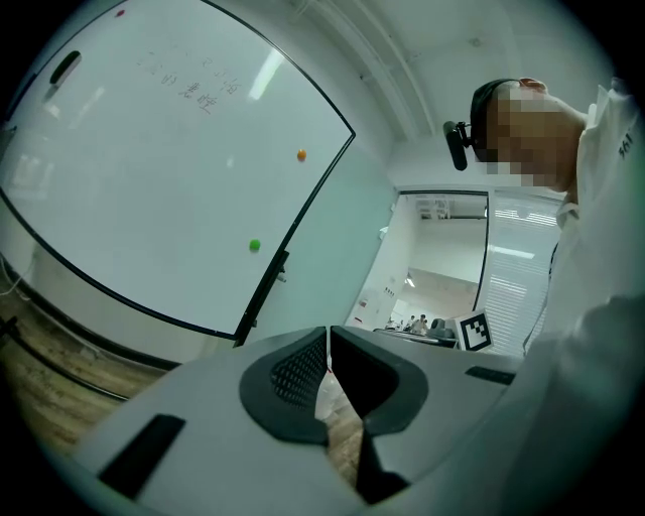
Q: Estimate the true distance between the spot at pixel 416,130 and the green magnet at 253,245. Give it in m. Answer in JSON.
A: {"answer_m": 2.508}
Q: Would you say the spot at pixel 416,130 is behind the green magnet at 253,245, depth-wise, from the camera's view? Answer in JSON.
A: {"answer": true}
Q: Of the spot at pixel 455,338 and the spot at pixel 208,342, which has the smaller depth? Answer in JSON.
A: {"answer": "spot at pixel 455,338"}
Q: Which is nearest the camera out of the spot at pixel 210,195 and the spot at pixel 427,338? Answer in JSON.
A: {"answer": "spot at pixel 427,338"}
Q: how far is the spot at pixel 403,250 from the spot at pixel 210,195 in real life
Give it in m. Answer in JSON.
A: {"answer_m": 2.684}
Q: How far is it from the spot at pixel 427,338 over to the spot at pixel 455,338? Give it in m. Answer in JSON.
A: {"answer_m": 0.042}
